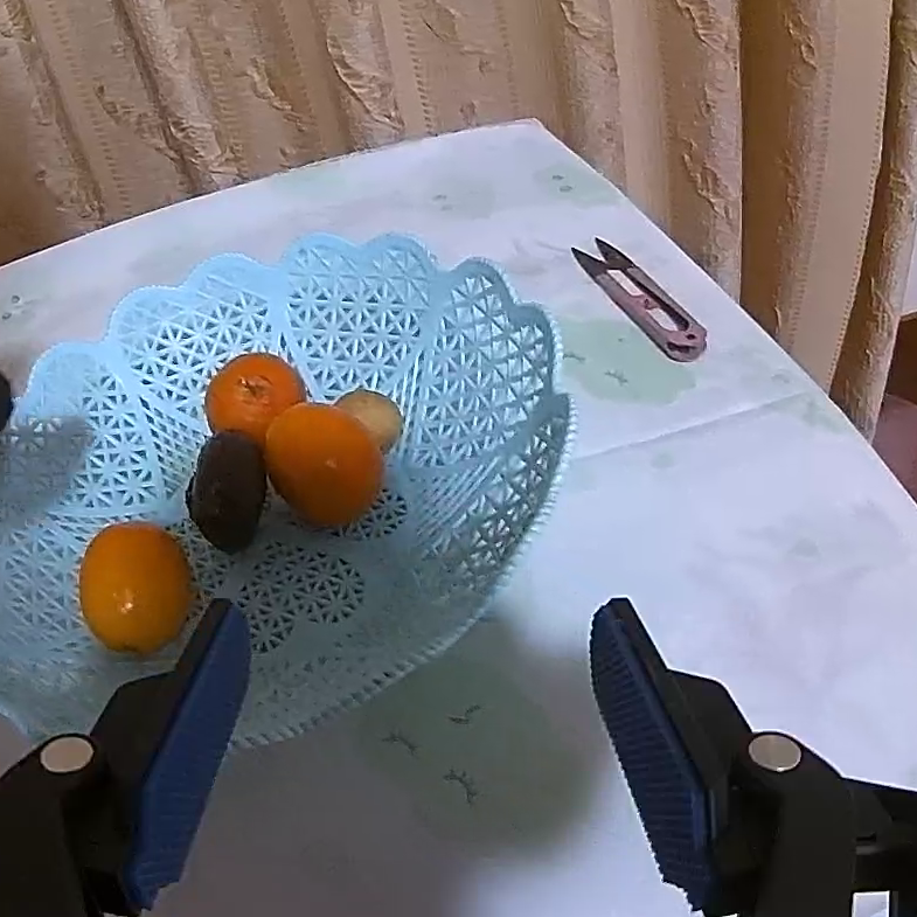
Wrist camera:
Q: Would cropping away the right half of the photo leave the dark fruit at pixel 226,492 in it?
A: Yes
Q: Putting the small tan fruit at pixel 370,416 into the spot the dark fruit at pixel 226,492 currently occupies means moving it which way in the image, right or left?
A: Left
